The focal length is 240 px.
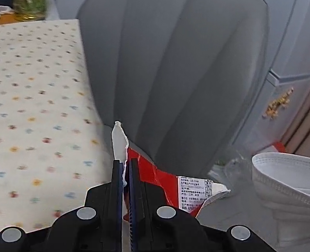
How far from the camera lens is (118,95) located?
0.638 meters

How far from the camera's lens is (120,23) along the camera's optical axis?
55.2 centimetres

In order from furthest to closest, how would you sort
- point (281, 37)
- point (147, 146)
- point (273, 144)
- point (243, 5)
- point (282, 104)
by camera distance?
point (273, 144) > point (282, 104) > point (281, 37) > point (147, 146) > point (243, 5)

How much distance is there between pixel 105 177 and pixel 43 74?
195mm

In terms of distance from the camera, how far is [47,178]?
20.8 cm

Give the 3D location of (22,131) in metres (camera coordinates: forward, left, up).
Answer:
(0.239, 0.147, -0.008)

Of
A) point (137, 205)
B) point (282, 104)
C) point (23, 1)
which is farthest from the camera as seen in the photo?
point (282, 104)

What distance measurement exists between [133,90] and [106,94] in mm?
84

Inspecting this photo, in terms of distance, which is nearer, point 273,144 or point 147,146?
point 147,146

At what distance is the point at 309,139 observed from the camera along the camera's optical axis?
45.41 inches

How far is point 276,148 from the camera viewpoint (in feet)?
4.169

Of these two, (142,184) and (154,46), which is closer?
(142,184)

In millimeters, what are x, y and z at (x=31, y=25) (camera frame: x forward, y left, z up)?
(423, 255, 209)

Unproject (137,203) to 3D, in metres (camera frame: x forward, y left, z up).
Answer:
(0.090, 0.006, -0.030)

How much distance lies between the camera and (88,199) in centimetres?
9.1

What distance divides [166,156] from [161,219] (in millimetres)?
495

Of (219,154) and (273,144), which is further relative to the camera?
(273,144)

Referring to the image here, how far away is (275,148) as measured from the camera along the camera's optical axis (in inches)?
50.02

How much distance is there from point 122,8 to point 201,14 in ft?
0.670

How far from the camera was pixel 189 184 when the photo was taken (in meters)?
0.163

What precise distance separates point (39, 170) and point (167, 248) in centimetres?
18.1

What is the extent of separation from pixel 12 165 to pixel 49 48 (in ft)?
0.842

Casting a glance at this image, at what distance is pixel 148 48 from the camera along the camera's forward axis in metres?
0.551
